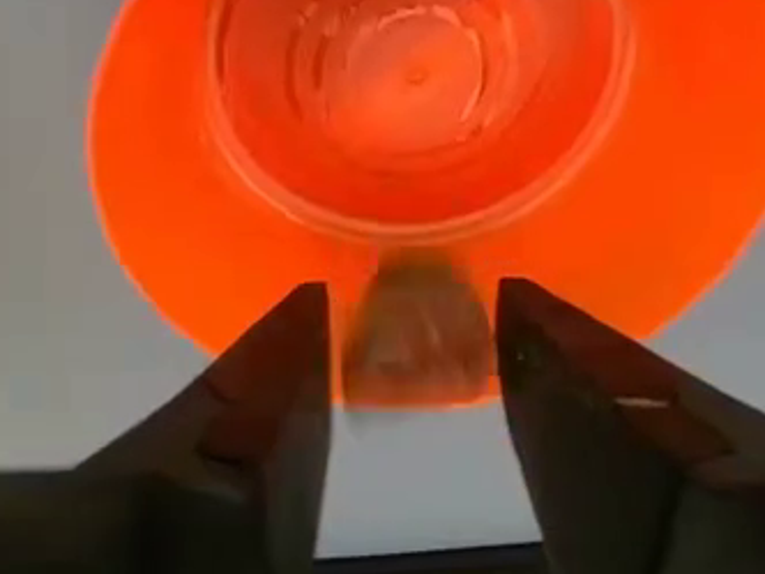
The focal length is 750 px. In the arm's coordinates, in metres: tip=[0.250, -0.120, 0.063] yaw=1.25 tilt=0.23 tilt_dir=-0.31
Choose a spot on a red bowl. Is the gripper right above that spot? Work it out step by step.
Red bowl: at (445, 86)
Going straight down, the gripper lands at: (386, 110)
Error right in the image ≈ 0.012 m
Error up in the image ≈ 0.005 m
Image right, in the arm's axes = (cos(yaw), sin(yaw)) = (cos(1.25), sin(1.25)) = (0.315, 0.949)
Image up, in the arm's axes = (-sin(yaw), cos(yaw)) = (-0.949, 0.315)
Move = error right × image right + error up × image up = 0.012 × (0.315, 0.949) + 0.005 × (-0.949, 0.315) = (-0.001, 0.013) m
Goal = tip + move = (0.250, -0.120) + (-0.001, 0.013) = (0.249, -0.107) m
Distance to move = √((-0.001)² + 0.013²) = 0.013 m
Lined up (within 0.02 m)? 0.013 < 0.02, so yes
